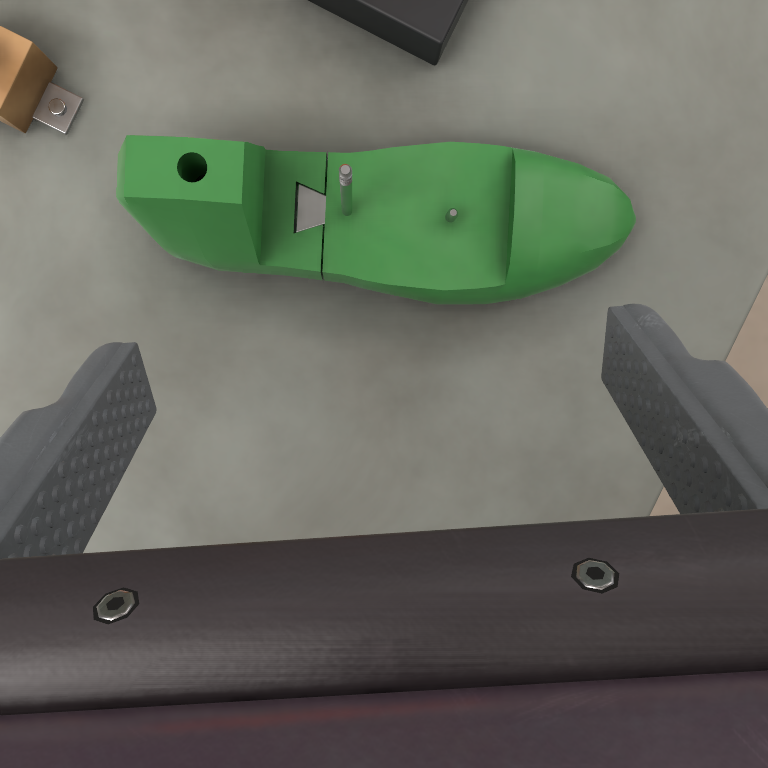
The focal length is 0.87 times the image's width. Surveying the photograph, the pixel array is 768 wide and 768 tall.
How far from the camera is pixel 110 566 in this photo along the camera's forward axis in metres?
0.076

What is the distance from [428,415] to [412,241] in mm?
107

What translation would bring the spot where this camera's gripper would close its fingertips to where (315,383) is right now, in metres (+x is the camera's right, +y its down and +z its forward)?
(-0.039, 0.006, 0.248)

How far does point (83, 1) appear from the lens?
0.400 meters

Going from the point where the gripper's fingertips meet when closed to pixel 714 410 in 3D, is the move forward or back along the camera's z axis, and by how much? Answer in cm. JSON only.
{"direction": "back", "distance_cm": 4.8}

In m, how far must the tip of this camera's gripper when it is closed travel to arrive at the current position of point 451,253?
0.228

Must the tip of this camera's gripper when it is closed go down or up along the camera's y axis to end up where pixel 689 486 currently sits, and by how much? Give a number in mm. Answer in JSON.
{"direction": "down", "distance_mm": 24}

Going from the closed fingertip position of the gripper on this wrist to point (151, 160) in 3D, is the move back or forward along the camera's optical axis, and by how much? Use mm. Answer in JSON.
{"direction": "forward", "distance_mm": 143}

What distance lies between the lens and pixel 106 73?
1.318 feet

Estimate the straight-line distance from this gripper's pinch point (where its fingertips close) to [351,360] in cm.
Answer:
25.0

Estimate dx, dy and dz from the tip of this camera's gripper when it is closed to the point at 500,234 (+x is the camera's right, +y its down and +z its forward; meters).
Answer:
(0.068, -0.078, 0.215)

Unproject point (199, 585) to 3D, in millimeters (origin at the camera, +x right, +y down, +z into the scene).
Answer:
(-20, 22, 73)

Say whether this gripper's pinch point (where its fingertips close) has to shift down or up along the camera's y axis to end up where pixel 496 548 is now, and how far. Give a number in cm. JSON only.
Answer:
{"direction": "down", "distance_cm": 2.4}

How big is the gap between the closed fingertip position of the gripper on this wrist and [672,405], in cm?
7.0

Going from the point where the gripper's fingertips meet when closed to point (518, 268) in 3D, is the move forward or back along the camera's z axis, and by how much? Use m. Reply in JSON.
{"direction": "forward", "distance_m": 0.211}

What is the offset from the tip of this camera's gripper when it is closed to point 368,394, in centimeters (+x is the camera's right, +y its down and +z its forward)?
(-0.7, 1.2, 25.0)

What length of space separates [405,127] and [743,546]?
1.253ft

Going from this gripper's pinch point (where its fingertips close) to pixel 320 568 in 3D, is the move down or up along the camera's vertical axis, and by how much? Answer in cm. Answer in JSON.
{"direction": "down", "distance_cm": 2.6}

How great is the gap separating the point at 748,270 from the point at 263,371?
1.015 feet

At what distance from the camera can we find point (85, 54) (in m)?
0.401
